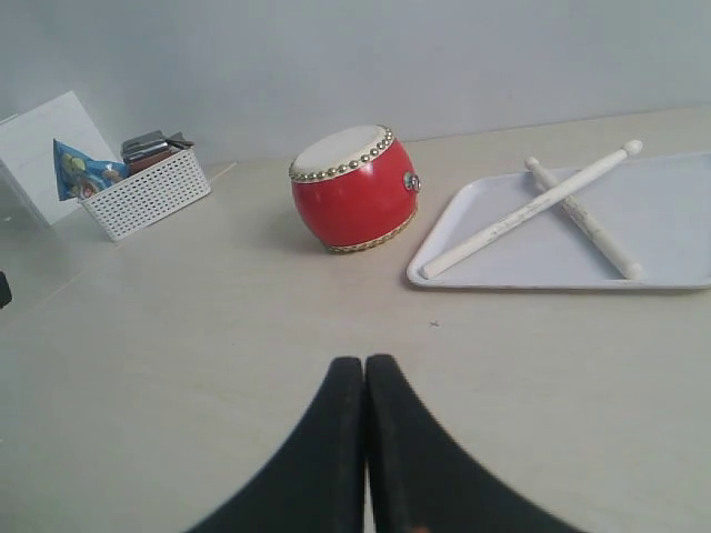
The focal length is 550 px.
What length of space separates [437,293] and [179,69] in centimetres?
82.3

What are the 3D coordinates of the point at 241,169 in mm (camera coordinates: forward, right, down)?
(1108, -226, -153)

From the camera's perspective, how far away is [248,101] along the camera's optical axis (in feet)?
3.380

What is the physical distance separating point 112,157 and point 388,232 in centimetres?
113.0

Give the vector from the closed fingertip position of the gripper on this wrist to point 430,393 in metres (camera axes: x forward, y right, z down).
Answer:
(0.277, 0.054, 0.074)

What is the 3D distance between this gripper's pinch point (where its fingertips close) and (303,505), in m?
0.055

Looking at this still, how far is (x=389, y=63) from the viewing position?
2.624 feet

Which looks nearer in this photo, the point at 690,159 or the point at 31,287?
the point at 690,159

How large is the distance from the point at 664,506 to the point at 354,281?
1.126ft

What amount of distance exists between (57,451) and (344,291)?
307 millimetres

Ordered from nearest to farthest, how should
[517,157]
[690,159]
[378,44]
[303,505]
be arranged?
1. [303,505]
2. [690,159]
3. [517,157]
4. [378,44]

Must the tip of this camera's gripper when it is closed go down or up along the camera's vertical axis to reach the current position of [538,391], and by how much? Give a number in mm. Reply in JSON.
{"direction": "down", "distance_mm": 63}

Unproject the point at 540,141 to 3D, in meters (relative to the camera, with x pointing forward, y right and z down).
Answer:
(0.685, 0.233, -0.129)

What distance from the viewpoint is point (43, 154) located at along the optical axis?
4.458 ft

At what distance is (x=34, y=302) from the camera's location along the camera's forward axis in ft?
2.922

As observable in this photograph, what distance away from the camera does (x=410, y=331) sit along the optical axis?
465 mm

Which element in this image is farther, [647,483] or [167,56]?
[167,56]

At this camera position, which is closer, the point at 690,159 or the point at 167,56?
the point at 690,159

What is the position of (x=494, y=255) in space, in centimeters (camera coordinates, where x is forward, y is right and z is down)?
(50.6, 13.1, 1.0)

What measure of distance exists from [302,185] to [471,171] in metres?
0.226

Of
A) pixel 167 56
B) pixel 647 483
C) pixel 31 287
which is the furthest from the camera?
pixel 167 56

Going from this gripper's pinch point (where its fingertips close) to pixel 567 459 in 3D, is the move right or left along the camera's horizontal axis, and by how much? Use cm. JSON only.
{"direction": "right", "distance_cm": 12.1}

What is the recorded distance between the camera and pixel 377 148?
1.881 ft

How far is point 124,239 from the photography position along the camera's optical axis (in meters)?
1.005

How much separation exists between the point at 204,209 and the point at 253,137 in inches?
7.70

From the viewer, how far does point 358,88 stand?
33.90 inches

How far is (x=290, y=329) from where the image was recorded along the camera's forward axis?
538mm
